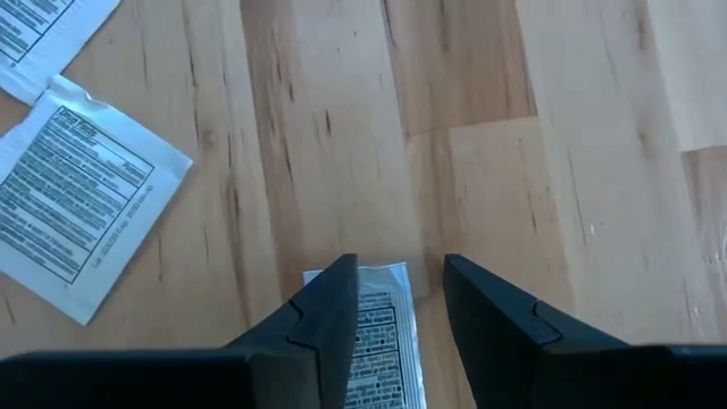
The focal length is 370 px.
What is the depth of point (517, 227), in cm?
11.6
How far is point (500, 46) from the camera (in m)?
0.12
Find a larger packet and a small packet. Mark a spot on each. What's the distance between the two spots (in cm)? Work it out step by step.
Larger packet: pixel (78, 201), depth ≈ 11.1 cm
Small packet: pixel (383, 331), depth ≈ 11.0 cm
Difference in the image plane ≈ 10.1 cm
Depth difference = 11.1 - 11.0 = 0.1 cm
Total distance = sqrt(difference in the image plane^2 + depth difference^2) = sqrt(10.1^2 + 0.1^2) = 10.1 cm
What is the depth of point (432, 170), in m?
0.12
